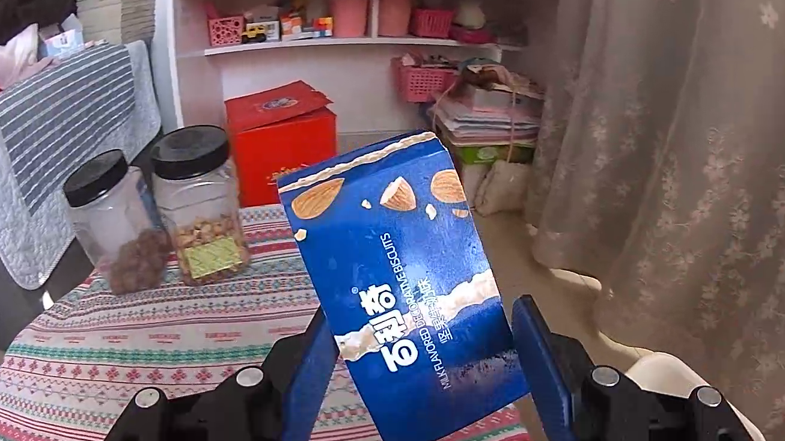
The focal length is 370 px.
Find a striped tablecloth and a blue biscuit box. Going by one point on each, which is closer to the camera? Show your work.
Striped tablecloth: at (136, 357), depth ~ 27.2 cm
Blue biscuit box: at (400, 285), depth ~ 10.8 cm
Comparison: 10.8 < 27.2
Closer: blue biscuit box
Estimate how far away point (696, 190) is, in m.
0.440
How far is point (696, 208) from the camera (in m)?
0.450
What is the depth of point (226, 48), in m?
0.824
